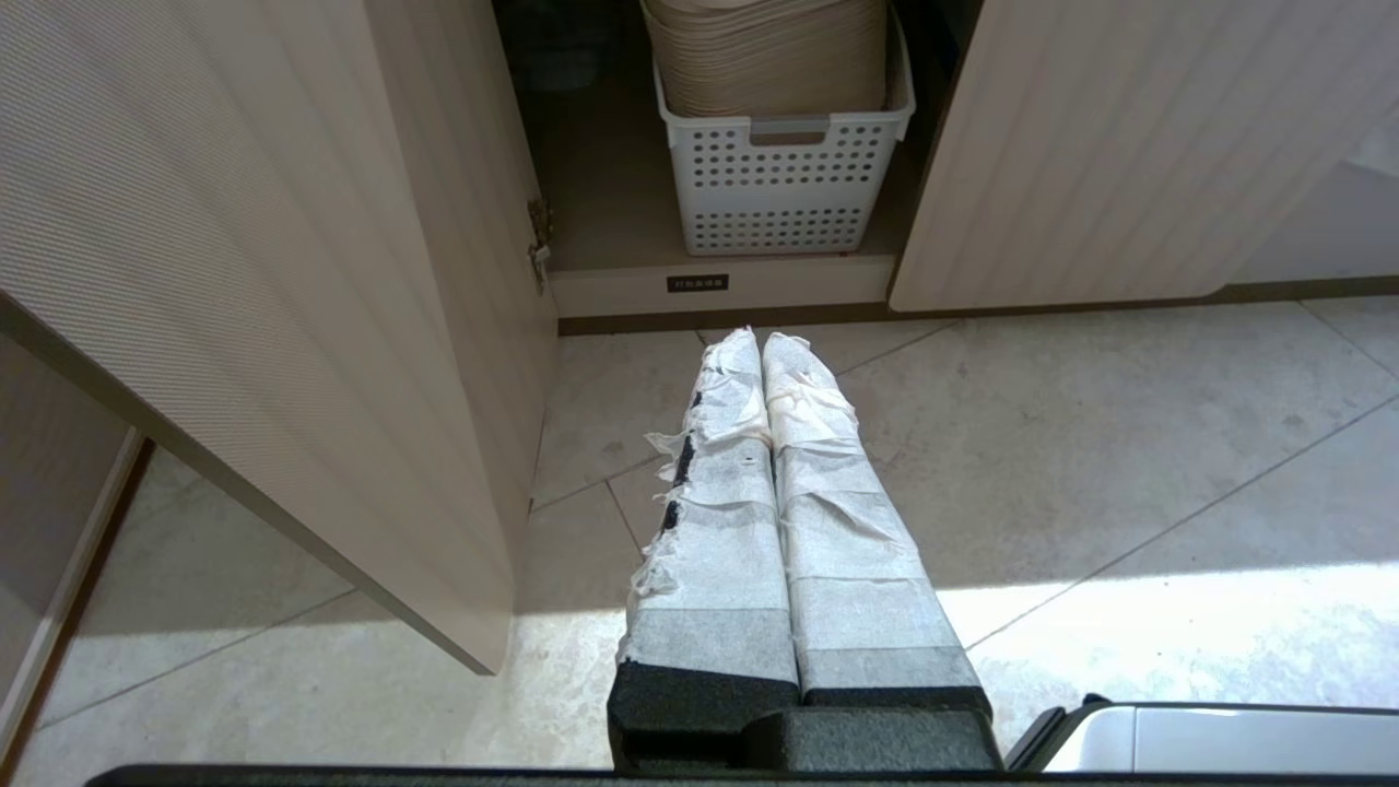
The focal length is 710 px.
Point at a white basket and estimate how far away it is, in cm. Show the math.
Pixel: (774, 198)
Opposite edges: (673, 170), (906, 124)
Apparent size = √((906 − 673)² + (170 − 124)²) = 237 px
True size ≈ 24.6 cm
Depth = focal length × true size ÷ apparent size = 710 × 24.6 ÷ 237 = 73.7 cm
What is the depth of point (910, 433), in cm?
83.6
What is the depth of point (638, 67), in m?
1.086
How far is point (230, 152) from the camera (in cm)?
26.9
